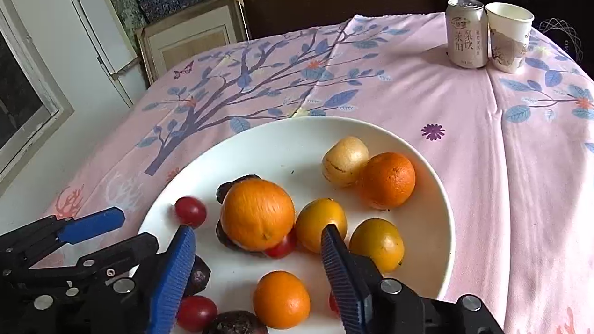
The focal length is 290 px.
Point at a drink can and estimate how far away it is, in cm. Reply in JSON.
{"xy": [465, 33], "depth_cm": 28.1}
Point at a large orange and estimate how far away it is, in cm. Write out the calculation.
Location: (257, 213)
Edges: (256, 176), (258, 253)
Size in the image = √((258 - 256)² + (253 - 176)²) = 77 px
Actual size ≈ 4.9 cm
Distance = focal length × actual size / size in the image = 290 × 4.9 / 77 = 18.5 cm
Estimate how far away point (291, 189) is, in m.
0.265
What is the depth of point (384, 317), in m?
0.067
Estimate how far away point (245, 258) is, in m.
0.227
